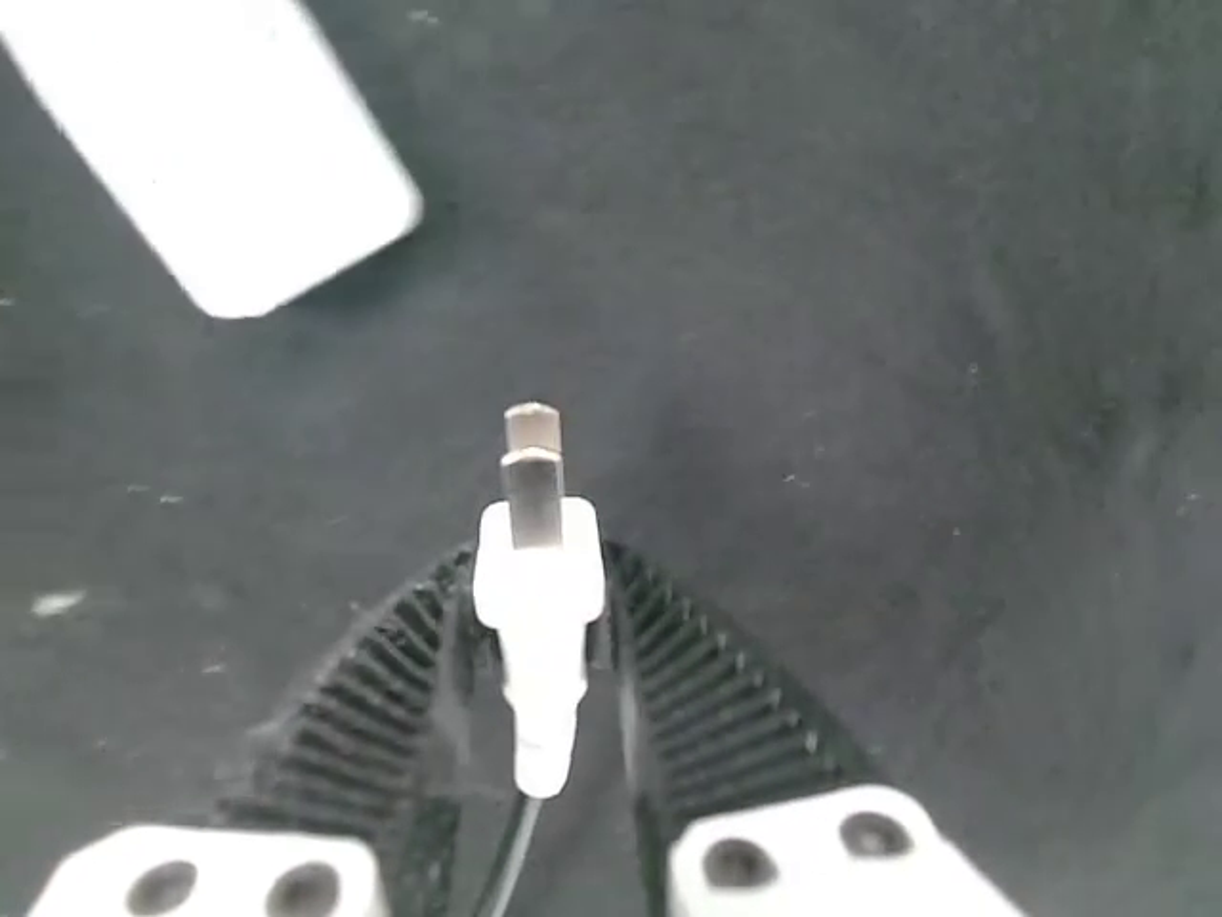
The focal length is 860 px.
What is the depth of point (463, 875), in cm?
18.2
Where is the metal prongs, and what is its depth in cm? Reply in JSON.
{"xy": [531, 449], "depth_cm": 11.3}
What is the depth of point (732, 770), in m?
0.09
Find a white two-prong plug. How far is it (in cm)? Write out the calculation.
Pixel: (537, 595)
Edge pixels: (474, 601), (604, 601)
Size in the image = 604 - 474 = 130 px
Real size ≈ 1.7 cm
Distance = focal length × real size / size in the image = 860 × 1.7 / 130 = 11.2 cm
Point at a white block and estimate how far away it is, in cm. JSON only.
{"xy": [220, 134], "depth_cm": 11.2}
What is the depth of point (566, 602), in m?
0.11
